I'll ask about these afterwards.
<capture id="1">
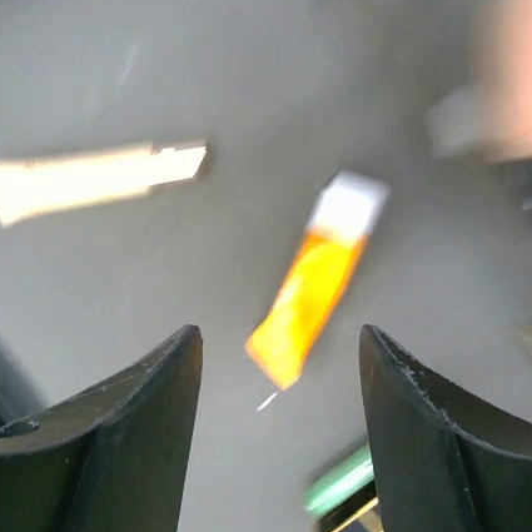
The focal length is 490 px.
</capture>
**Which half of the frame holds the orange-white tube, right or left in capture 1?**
right

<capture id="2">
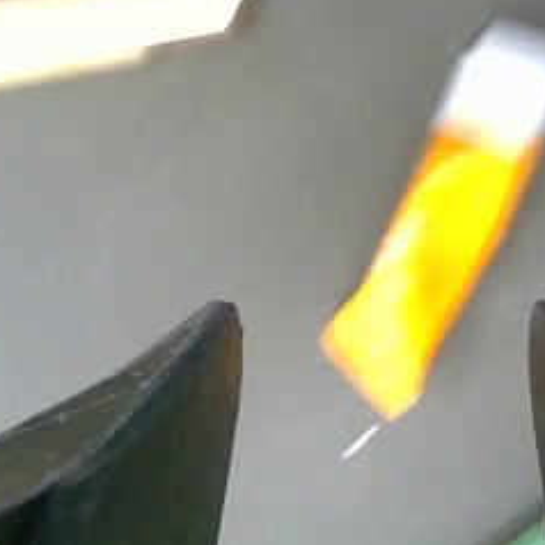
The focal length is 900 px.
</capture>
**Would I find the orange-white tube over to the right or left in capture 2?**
right

